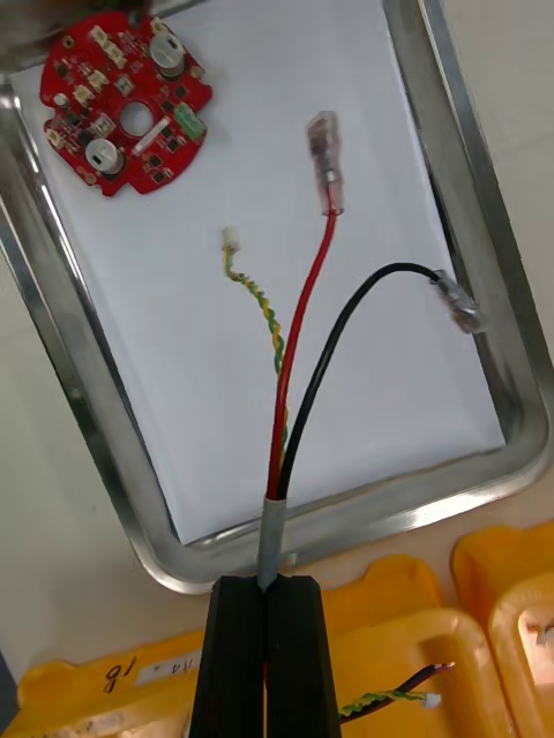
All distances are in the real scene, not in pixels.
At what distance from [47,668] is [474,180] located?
403mm

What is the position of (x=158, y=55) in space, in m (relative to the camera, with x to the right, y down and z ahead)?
(-0.056, -0.162, 0.234)

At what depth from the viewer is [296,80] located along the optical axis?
25.3 centimetres

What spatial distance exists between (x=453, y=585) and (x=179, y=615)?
181 millimetres

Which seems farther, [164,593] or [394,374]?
[164,593]

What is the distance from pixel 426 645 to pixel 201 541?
0.459ft

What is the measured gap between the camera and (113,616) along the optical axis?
0.997 feet

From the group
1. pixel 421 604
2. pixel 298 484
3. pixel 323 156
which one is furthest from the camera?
pixel 298 484

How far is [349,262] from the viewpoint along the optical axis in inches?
10.56

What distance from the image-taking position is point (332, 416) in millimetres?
281

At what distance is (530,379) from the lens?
251mm

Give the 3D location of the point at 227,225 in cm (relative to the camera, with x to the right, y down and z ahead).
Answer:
(-2.3, -8.4, 26.6)

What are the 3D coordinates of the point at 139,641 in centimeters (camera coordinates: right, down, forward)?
(-8.7, 18.5, 30.6)

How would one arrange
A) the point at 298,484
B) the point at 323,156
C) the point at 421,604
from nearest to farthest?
the point at 421,604
the point at 323,156
the point at 298,484

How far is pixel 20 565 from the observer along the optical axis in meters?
0.300

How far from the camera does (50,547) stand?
0.978 feet

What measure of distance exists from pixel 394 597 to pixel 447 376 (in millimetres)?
132

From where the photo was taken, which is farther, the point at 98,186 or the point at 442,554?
the point at 442,554

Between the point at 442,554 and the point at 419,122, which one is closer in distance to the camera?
the point at 419,122

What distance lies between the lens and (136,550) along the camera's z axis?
264 millimetres

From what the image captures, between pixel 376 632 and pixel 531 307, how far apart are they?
18.8 cm

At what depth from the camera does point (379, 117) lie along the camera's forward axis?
10.09 inches

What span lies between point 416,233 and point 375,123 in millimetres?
66
